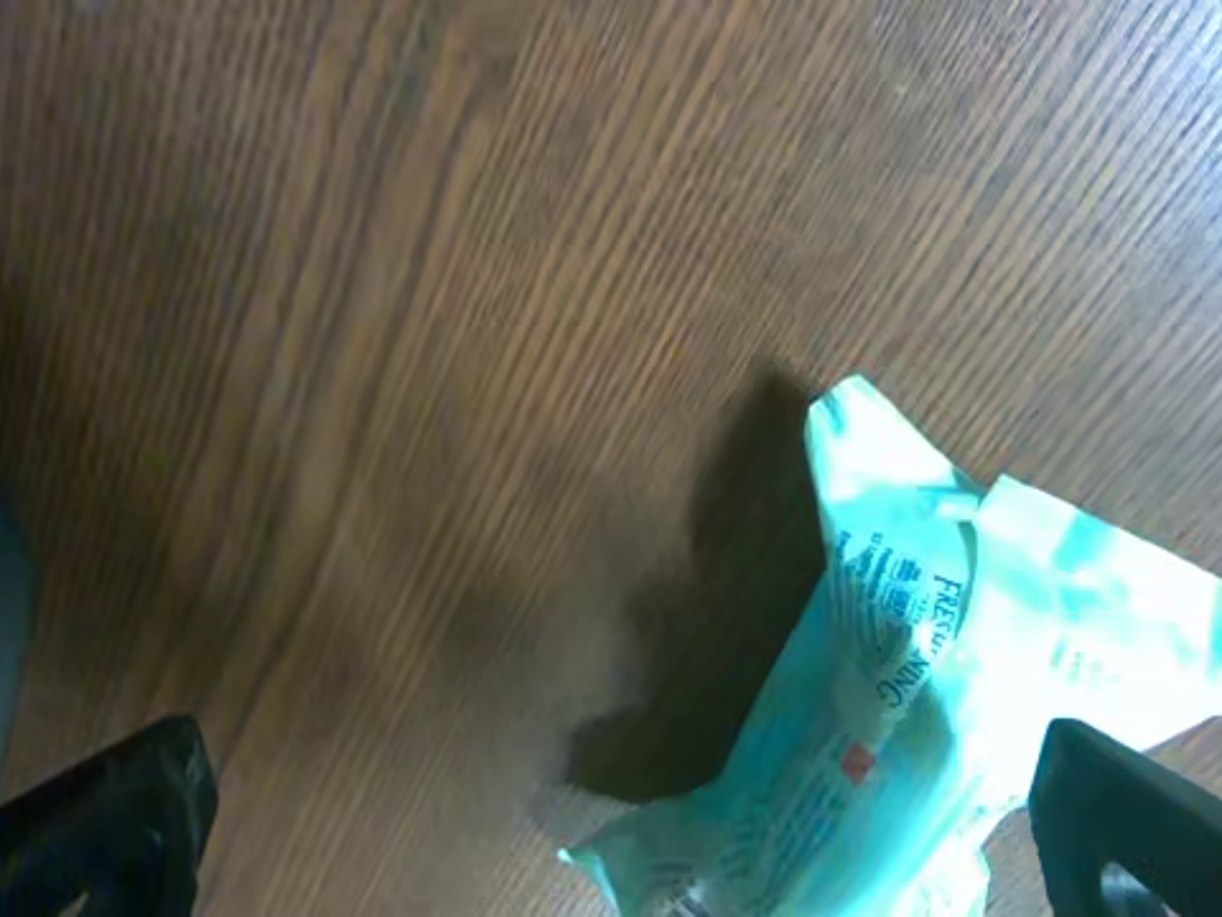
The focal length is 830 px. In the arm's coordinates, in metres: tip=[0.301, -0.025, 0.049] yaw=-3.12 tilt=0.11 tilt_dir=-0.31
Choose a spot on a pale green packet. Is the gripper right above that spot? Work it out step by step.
Pale green packet: pixel (1001, 615)
Where the gripper would land: (659, 523)
Gap right in the image ≈ 0.052 m
Gap up in the image ≈ 0.001 m
Image right, in the arm's axes = (cos(yaw), sin(yaw)) = (cos(-3.12), sin(-3.12)) = (-1.000, -0.022)
Image up, in the arm's axes = (-sin(yaw), cos(yaw)) = (0.022, -1.000)
Move = gap right × image right + gap up × image up = 0.052 × (-1.000, -0.022) + 0.001 × (0.022, -1.000) = (-0.052, -0.002) m
New position = tip + move = (0.301, -0.025) + (-0.052, -0.002) = (0.249, -0.027) m
Distance to move = √((-0.052)² + (-0.002)²) = 0.052 m
Lined up (within 0.02 m)? 0.052 ≥ 0.02, so no
